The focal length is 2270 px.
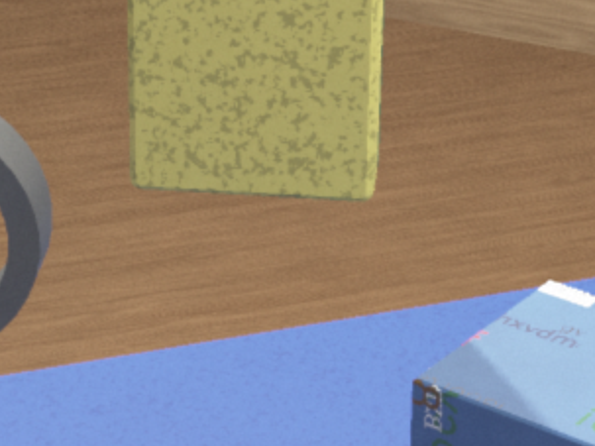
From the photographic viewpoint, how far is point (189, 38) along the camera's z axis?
0.618 m

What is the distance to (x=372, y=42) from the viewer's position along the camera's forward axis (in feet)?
2.011

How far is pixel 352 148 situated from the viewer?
2.058 ft

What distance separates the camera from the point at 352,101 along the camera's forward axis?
0.621m
